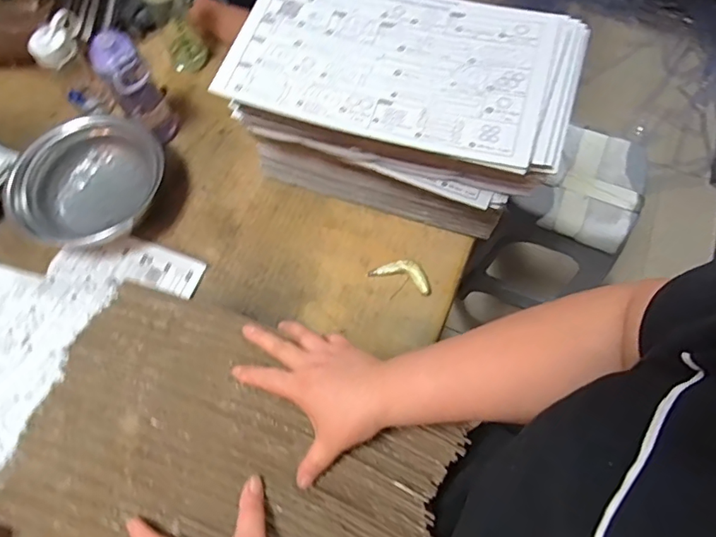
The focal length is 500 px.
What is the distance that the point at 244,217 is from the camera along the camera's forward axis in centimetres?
83.4

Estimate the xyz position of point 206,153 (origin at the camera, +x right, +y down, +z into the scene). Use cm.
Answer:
(-28.1, -21.3, 90.0)

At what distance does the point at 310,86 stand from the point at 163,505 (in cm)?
49.4

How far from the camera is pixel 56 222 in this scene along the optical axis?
31.78 inches

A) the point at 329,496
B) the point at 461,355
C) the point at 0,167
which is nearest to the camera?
the point at 461,355

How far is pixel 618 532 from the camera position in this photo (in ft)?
0.757

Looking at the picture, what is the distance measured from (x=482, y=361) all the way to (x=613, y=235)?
85.6cm

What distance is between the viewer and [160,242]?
81.7cm

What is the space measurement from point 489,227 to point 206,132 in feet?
1.792

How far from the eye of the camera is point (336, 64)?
25.10 inches

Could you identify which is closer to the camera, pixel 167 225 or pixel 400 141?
pixel 400 141

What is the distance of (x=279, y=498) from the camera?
18.29 inches

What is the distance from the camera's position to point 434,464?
1.552ft

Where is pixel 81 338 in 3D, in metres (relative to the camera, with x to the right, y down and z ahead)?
(-0.294, 0.074, 0.517)

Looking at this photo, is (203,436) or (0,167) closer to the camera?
(203,436)

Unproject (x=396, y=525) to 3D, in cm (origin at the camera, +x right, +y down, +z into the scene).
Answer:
(3.4, 23.0, 45.8)

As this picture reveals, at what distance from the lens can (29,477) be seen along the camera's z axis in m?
0.465

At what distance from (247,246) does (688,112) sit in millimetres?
1753

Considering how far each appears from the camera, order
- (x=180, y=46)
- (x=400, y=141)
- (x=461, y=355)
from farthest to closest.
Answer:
1. (x=180, y=46)
2. (x=400, y=141)
3. (x=461, y=355)

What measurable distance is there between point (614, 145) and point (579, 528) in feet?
3.703

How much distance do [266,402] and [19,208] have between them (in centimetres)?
55.4

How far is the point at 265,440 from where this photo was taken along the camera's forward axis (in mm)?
479

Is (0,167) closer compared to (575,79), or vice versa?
(575,79)
